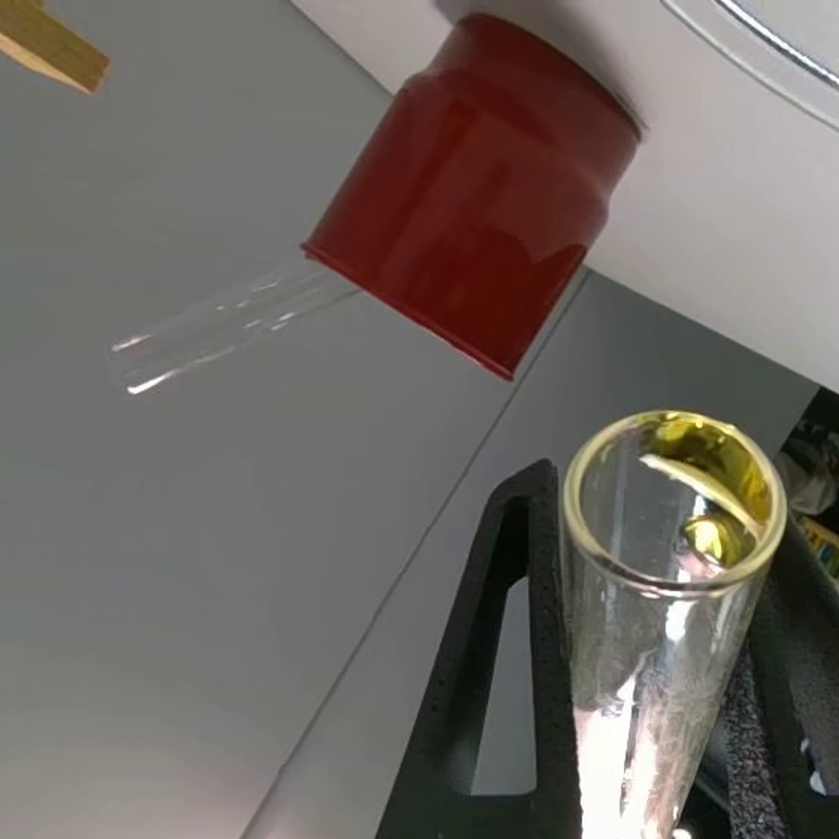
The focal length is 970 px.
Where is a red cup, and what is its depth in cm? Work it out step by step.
Position in the image: (462, 221)
Opposite edges: (405, 314), (565, 58)
Size in the image = √((565 - 405)² + (314 - 58)²) = 302 px
Actual size ≈ 9.0 cm
Depth = focal length × actual size / size in the image = 970 × 9.0 / 302 = 28.9 cm
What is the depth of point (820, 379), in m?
0.51
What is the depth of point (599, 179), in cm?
30.0
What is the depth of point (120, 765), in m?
0.59
